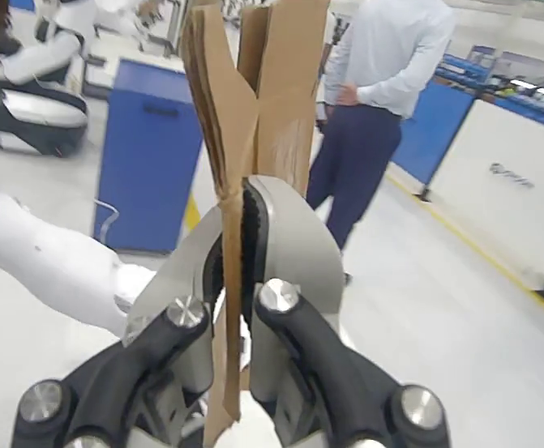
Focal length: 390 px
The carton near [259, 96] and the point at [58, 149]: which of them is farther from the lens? point at [58, 149]
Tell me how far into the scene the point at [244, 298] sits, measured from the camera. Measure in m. 0.111
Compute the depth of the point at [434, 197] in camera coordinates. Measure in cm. 416.4
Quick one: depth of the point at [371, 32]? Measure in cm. 163.6
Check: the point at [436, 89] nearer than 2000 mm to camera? No
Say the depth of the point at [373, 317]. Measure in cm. 224.4
